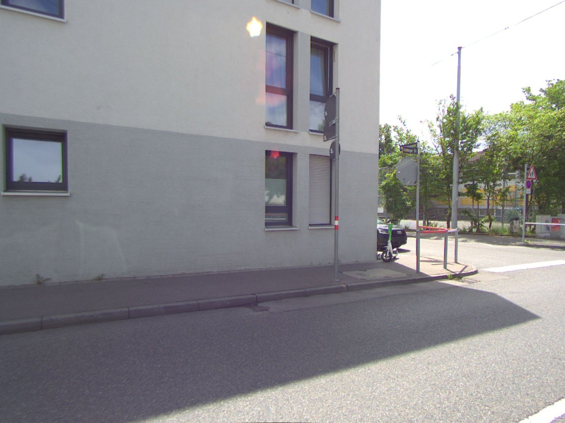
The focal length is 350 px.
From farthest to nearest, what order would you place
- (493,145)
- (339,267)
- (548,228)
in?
(548,228) → (493,145) → (339,267)

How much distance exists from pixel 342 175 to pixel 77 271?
6440 mm

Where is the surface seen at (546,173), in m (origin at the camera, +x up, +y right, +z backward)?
(2.41, 17.22, -22.86)

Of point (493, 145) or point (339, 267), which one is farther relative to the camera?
point (493, 145)

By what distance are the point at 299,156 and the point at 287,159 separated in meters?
0.31

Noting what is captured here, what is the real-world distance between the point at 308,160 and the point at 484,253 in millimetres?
8267

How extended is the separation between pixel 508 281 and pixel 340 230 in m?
4.00

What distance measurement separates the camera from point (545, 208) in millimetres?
23776

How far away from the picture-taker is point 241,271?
7.37 m

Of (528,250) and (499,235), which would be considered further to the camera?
(499,235)

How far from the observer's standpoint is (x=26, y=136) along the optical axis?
20.4ft

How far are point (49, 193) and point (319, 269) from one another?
18.0 feet

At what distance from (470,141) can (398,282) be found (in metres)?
16.4

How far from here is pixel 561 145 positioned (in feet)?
82.5

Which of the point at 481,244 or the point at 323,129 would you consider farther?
the point at 481,244

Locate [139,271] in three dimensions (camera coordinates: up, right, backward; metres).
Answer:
(-1.12, -2.77, -6.73)

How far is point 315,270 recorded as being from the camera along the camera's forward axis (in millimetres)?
7726

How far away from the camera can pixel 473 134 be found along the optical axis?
67.0 feet

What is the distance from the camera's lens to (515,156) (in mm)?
22578

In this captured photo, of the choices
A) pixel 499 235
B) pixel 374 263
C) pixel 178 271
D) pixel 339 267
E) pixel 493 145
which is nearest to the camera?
pixel 178 271

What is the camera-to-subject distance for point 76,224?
20.2ft

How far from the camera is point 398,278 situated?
7.72 m

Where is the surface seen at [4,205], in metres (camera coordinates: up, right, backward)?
(0.10, -4.53, -5.63)
